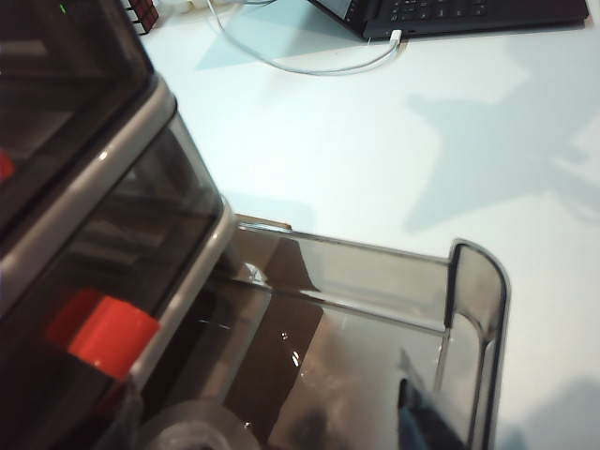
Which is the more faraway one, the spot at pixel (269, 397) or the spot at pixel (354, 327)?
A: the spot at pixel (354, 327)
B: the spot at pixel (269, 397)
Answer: A
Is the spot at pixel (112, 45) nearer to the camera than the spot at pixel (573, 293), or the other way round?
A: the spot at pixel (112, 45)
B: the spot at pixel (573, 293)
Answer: A
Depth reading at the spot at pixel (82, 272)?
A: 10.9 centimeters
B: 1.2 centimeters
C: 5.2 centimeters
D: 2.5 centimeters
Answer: A
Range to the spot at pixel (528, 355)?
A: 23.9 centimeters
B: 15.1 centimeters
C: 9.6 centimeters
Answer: A
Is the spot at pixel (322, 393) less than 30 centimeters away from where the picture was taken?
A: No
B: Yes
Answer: B
